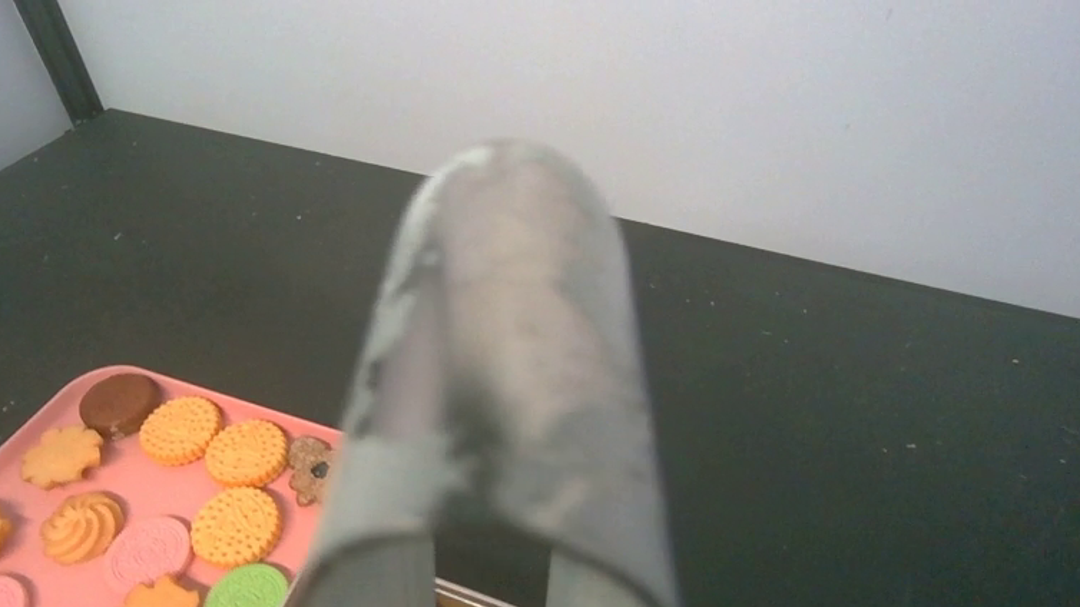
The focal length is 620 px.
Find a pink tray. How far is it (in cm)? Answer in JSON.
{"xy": [156, 490], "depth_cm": 36.2}
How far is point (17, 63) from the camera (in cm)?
66.3
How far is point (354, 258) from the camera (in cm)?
52.2
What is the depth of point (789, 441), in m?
0.395
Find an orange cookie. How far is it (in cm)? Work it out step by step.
Location: (182, 425)
Endpoints: (151, 459), (209, 401)
Size in the image = sqrt((209 - 151)**2 + (459 - 401)**2) = 82 px
Actual size ~ 4.7 cm
Depth = focal length * actual size / size in the image = 620 * 4.7 / 82 = 35.5 cm
